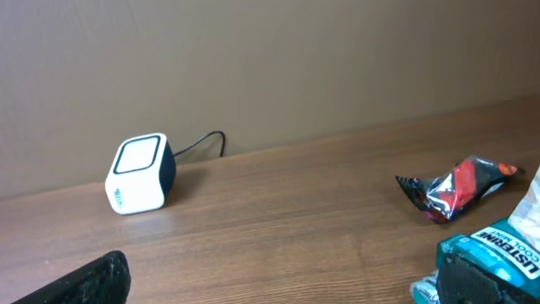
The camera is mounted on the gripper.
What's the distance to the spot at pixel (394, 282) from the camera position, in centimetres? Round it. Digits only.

30

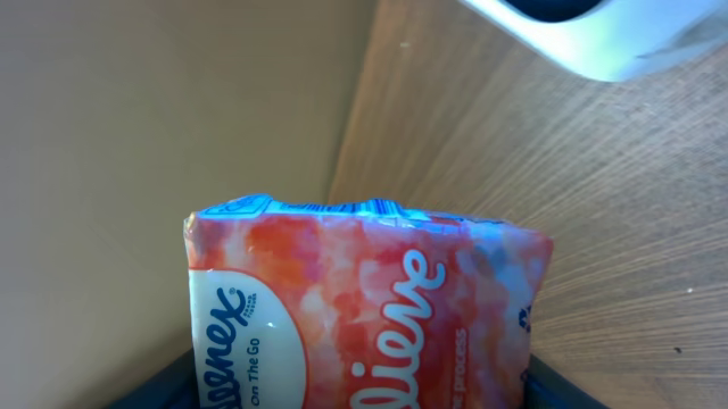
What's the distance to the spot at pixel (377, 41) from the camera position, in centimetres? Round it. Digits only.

27

